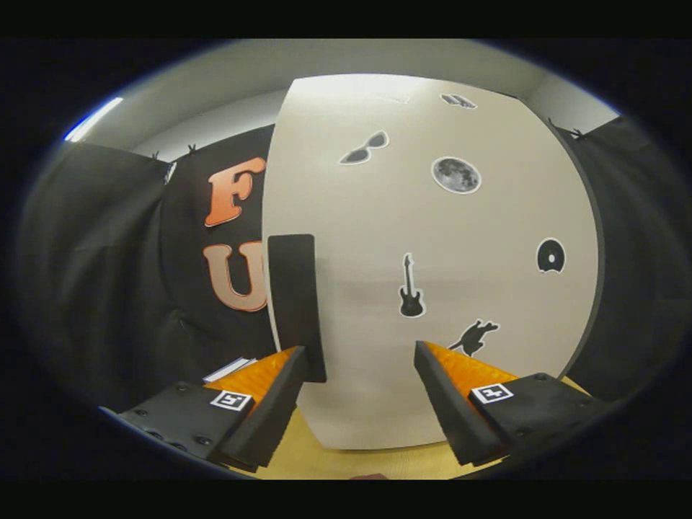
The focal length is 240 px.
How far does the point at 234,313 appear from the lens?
0.717 meters

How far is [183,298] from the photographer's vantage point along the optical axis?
757mm

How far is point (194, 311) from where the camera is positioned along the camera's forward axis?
0.753m

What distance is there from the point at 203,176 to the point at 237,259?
419mm

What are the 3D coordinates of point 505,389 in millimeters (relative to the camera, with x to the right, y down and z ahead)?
(67, 63, 68)

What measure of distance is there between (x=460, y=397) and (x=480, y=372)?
1.04 inches

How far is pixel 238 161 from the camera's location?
701 mm

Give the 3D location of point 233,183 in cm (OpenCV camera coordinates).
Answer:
(-38.3, -29.8, 70.0)

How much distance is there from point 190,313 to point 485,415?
97.5 cm

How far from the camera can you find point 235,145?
0.706m

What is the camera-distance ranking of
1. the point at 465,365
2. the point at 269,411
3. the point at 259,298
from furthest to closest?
the point at 259,298, the point at 465,365, the point at 269,411

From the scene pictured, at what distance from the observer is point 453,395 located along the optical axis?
0.080 m

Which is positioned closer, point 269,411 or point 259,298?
point 269,411

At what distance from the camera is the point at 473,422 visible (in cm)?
5.7

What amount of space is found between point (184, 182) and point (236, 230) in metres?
0.411

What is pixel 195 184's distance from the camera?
74.3 centimetres

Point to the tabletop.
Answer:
(336, 461)

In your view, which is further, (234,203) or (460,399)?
(234,203)
